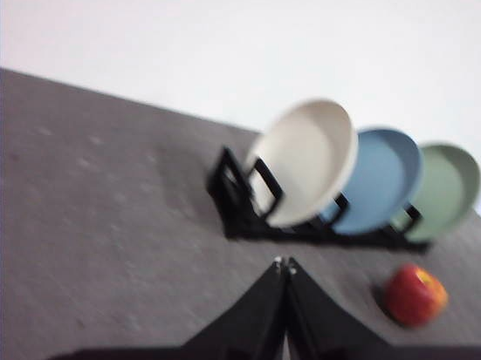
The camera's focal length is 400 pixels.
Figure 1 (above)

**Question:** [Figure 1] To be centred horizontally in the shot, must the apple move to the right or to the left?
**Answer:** Left.

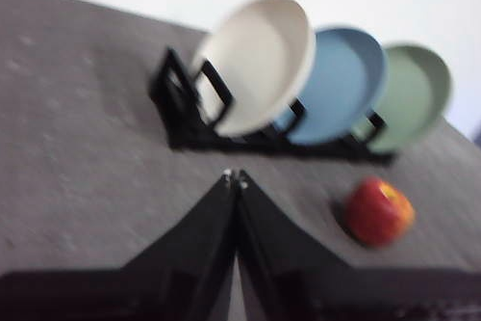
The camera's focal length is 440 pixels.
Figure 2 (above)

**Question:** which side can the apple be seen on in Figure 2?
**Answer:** Right.

